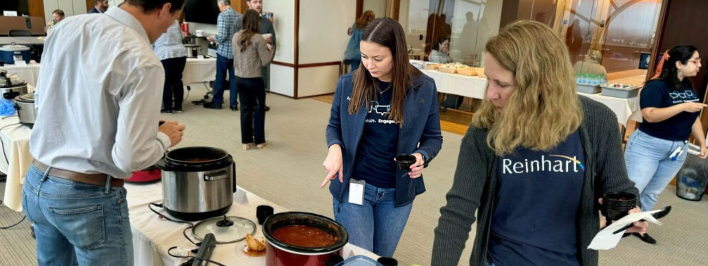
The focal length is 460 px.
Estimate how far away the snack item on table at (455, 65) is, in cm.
584.0
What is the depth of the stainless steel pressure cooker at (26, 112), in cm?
237.3
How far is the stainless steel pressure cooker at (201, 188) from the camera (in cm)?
158.2
